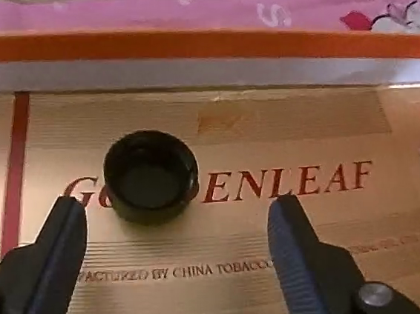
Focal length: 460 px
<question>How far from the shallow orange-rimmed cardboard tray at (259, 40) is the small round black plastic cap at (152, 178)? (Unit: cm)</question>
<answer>Roughly 6.1 centimetres.</answer>
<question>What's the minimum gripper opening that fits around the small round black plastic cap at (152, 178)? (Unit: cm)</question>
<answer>Roughly 3.1 centimetres.</answer>
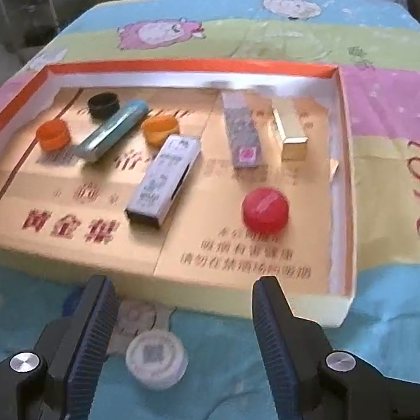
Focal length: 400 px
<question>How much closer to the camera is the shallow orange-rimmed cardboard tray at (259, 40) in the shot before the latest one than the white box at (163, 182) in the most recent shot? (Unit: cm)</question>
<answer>10.7 centimetres.</answer>
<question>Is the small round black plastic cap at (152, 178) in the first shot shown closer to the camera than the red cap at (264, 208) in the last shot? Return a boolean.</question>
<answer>True</answer>
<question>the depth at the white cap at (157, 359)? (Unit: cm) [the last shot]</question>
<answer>Roughly 18.2 centimetres.</answer>
